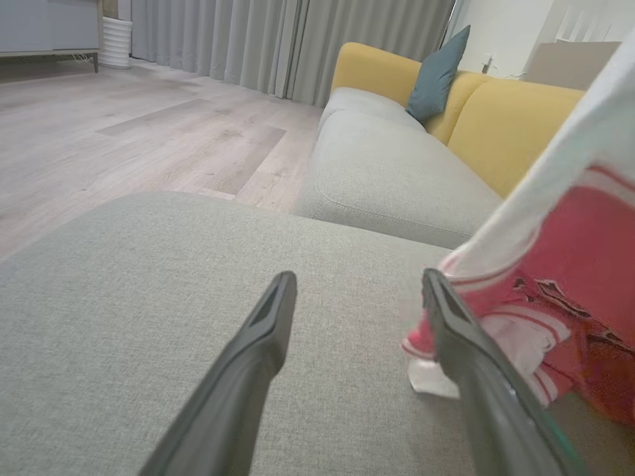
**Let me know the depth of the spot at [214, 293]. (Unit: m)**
Approx. 0.286 m

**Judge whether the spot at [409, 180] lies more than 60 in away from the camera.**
No

